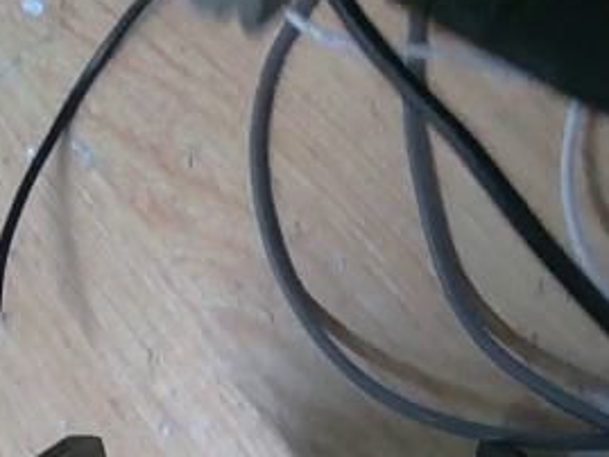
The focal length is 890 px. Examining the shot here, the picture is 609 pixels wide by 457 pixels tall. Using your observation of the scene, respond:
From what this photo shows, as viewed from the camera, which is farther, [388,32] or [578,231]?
[388,32]

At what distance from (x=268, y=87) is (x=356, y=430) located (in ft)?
0.229

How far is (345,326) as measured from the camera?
167 millimetres

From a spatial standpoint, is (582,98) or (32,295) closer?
(582,98)

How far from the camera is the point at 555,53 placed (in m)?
0.072

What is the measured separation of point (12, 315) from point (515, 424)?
4.74 inches

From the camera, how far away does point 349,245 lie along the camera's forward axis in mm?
169

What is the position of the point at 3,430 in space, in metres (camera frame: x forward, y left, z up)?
(0.206, 0.071, -0.048)

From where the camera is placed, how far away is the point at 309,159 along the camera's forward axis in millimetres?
175

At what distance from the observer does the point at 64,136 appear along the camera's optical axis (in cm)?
20.6

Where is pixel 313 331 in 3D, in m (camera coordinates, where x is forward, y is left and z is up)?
(0.170, -0.002, -0.020)

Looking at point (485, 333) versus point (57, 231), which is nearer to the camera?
point (485, 333)

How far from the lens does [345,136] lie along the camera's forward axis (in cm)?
17.2

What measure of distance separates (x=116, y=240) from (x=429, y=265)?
0.072 m

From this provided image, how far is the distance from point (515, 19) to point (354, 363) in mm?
102

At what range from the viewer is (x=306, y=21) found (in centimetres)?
17.8

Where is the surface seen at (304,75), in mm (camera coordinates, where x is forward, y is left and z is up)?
(178, 0, 29)

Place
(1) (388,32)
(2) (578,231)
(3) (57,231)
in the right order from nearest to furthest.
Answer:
(2) (578,231)
(1) (388,32)
(3) (57,231)

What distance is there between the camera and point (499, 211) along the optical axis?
0.156 m

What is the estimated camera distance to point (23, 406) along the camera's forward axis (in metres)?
0.204

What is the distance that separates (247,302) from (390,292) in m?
0.031

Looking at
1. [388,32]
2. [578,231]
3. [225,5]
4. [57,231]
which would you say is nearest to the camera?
[225,5]
